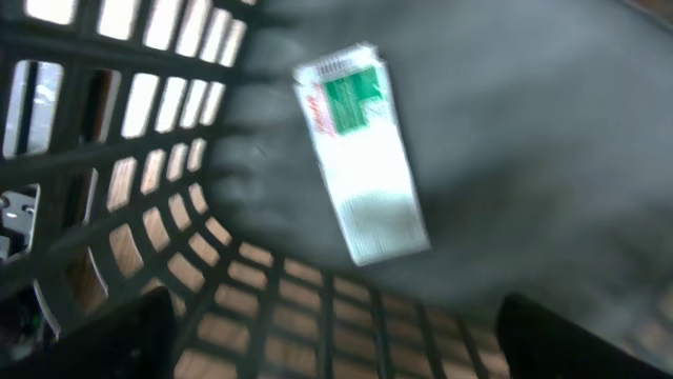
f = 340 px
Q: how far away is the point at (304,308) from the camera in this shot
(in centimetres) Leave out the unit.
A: 20.0
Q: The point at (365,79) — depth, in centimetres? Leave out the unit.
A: 21.8
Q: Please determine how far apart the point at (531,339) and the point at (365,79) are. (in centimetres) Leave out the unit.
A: 17.6
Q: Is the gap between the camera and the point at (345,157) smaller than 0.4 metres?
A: Yep.
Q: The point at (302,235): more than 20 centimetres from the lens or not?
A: Yep.
